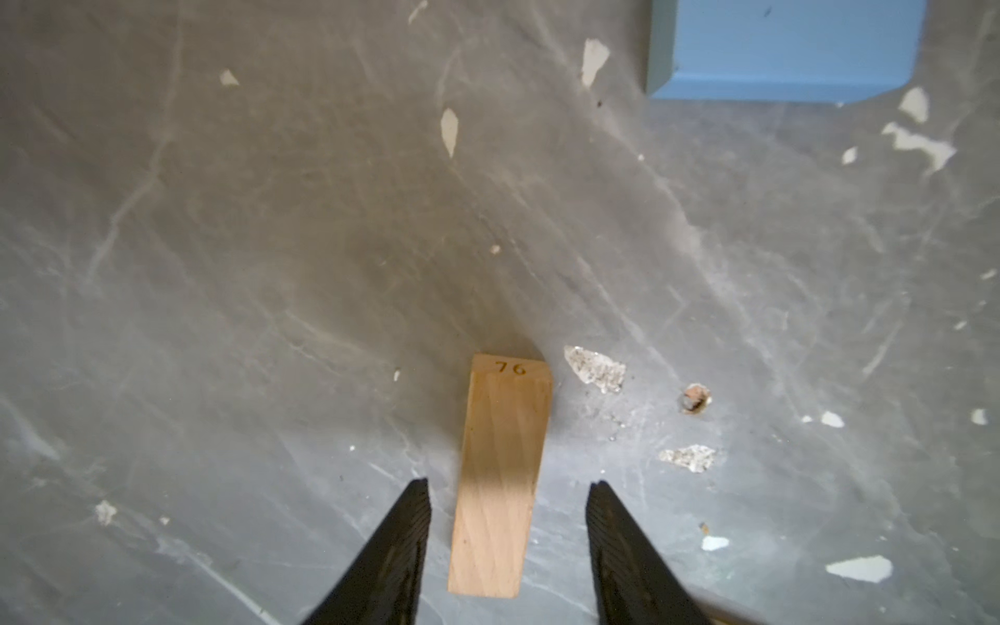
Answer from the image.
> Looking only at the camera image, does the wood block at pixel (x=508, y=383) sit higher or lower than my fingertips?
Higher
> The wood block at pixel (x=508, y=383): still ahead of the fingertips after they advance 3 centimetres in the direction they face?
No
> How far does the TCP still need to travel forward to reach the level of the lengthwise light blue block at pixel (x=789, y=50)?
4.0 centimetres
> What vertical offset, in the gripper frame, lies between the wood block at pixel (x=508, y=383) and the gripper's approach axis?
2.4 centimetres up
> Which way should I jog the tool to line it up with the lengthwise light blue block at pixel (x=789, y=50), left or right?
Right
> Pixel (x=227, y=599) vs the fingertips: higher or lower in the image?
Lower
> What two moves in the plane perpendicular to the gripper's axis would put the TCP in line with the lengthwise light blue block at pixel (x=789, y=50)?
7.1 centimetres right, then 10.1 centimetres up
